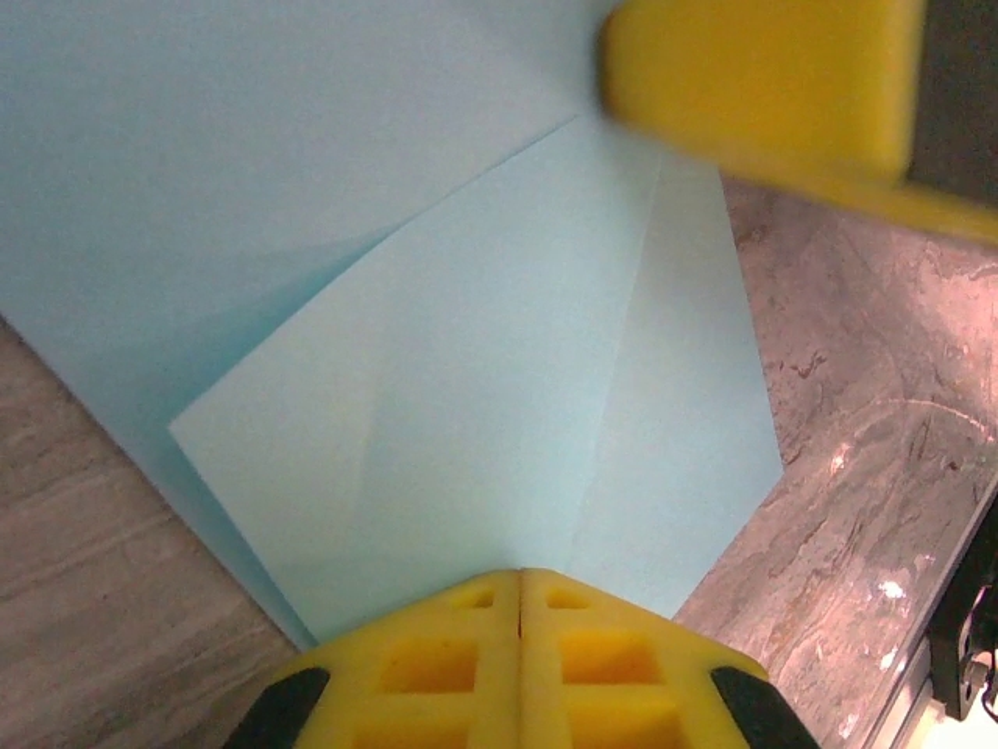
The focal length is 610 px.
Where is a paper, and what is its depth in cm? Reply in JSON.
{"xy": [399, 448], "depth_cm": 7.8}
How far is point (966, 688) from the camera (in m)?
0.27
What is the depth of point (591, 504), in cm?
10.3
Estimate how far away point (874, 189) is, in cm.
7.2
